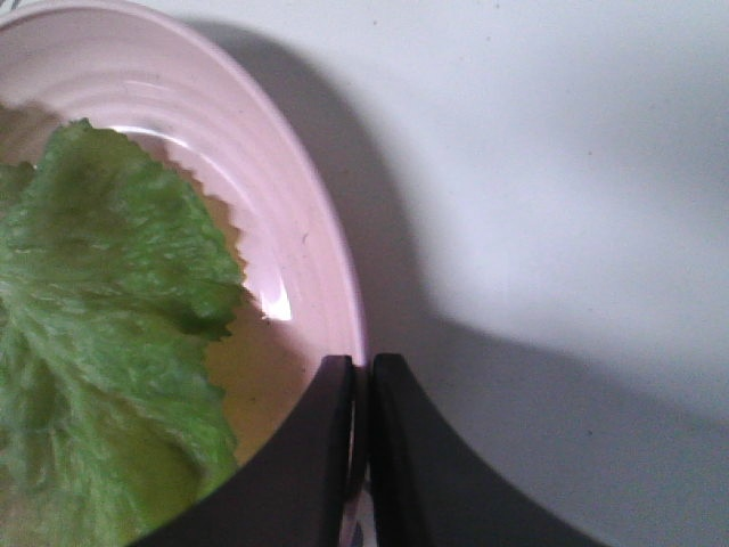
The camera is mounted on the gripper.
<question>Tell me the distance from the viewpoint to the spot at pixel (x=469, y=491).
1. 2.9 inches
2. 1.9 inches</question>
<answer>1.</answer>
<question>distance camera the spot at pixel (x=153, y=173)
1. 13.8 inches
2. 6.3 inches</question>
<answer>2.</answer>
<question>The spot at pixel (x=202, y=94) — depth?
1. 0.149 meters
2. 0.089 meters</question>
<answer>1.</answer>
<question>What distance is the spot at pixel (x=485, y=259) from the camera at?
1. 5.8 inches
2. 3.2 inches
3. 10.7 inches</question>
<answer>1.</answer>
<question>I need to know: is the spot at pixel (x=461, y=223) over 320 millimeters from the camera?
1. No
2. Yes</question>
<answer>1.</answer>
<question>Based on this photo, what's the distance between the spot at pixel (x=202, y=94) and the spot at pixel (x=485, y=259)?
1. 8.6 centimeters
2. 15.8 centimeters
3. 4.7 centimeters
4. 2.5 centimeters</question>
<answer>1.</answer>
